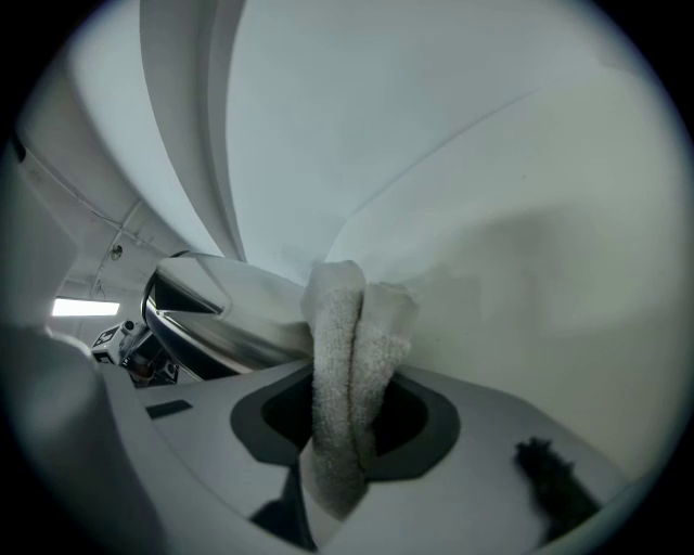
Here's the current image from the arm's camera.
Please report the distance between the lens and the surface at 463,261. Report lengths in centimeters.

approximately 12.0 centimeters

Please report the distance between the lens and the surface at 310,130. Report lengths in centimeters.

approximately 32.4 centimeters

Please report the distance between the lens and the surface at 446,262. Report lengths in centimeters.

approximately 13.6 centimeters

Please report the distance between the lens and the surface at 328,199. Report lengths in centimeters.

approximately 54.5 centimeters

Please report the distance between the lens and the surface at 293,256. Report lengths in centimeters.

approximately 118.2 centimeters

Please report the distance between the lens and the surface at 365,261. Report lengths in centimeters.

approximately 27.8 centimeters

